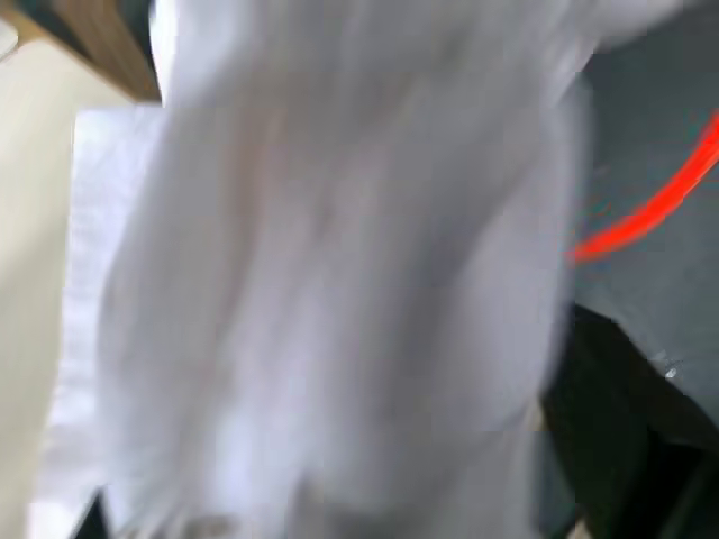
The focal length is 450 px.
[INFO] the spot at <702, 521> camera range: 0.064 m
[INFO] the spot at <702, 521> → the spot at <625, 368> length: 0.023 m
[INFO] the spot at <619, 374> → the spot at <621, 361> length: 0.002 m
[INFO] the spot at <621, 361> camera range: 0.069 m
[INFO] the spot at <619, 374> z distance from camera: 0.068 m
